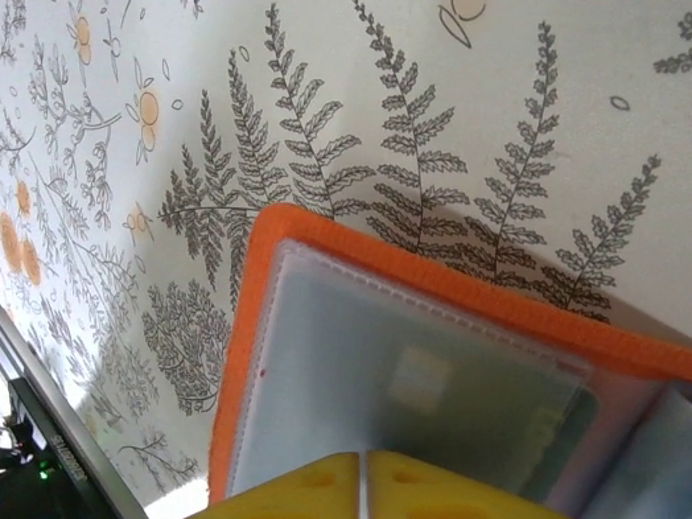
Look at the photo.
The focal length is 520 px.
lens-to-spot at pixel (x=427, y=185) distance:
10.6 cm
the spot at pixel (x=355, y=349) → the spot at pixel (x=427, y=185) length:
3.7 cm
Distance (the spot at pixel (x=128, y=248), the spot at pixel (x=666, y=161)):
19.4 cm
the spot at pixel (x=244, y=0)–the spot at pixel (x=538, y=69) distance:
8.4 cm
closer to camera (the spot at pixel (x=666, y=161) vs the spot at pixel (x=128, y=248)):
The spot at pixel (x=666, y=161)
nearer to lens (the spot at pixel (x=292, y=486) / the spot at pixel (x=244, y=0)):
The spot at pixel (x=292, y=486)
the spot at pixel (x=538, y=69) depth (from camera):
8.7 cm
